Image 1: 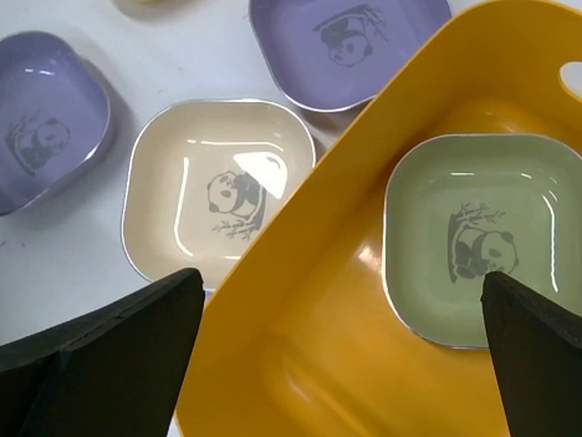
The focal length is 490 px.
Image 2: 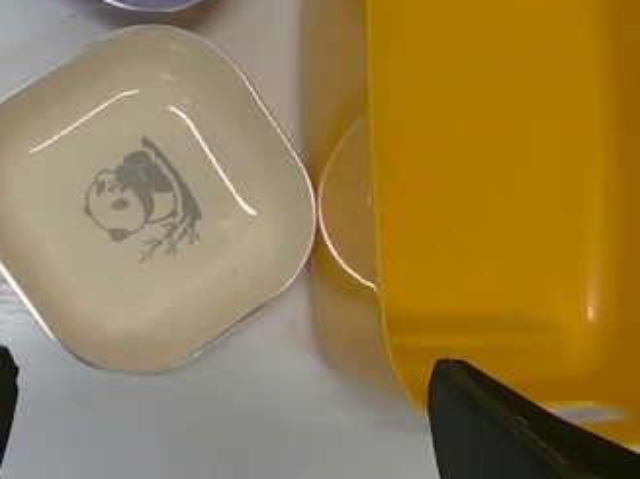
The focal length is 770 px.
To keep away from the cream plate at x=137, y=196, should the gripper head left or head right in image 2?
right
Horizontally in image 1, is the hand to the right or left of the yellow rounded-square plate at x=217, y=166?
right
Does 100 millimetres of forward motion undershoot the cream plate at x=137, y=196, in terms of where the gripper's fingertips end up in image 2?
yes
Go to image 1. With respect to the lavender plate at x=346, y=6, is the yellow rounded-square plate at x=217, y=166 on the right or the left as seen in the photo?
left
